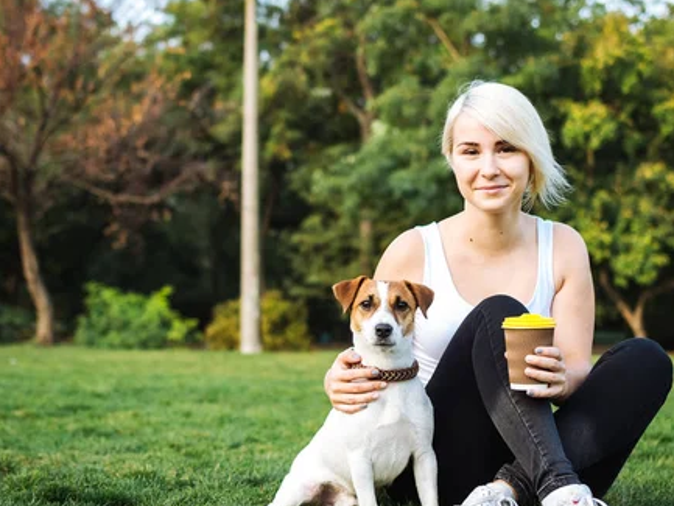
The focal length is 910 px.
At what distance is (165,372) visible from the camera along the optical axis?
34.6ft

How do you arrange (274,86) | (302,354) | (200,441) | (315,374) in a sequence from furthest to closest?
(274,86)
(302,354)
(315,374)
(200,441)

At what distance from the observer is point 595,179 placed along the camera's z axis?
56.6ft

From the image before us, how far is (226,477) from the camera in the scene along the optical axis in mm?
4190

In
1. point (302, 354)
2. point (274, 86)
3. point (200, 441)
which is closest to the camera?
point (200, 441)

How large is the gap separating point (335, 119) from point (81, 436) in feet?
50.9

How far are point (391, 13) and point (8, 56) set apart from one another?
269 inches

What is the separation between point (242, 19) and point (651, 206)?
9.64m

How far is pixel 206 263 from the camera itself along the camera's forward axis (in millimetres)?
23285

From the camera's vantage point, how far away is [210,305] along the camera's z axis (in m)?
23.7

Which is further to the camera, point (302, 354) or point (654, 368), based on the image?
point (302, 354)

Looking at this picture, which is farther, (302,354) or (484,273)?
(302,354)

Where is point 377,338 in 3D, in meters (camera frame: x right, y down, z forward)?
(0.14, 0.29, 3.09)

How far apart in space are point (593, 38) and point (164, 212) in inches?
367

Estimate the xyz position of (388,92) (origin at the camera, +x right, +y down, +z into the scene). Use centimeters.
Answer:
(94, -294, 1656)

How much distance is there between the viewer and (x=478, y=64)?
52.5 ft

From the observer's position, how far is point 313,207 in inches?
870

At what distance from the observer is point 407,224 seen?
18.9 m

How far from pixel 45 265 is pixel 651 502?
20570 millimetres

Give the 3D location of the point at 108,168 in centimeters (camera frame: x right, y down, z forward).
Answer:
(-427, -157, 1691)

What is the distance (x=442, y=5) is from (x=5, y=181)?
8615mm

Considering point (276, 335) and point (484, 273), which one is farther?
point (276, 335)

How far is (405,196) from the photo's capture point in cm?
1623
